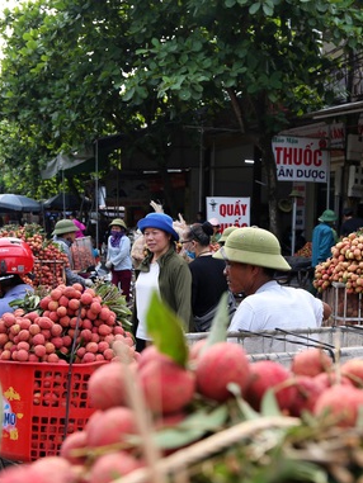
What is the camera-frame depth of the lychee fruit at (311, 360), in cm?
52.1
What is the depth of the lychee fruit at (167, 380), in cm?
41.4
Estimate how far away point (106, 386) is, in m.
0.455
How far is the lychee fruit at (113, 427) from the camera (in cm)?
39.9
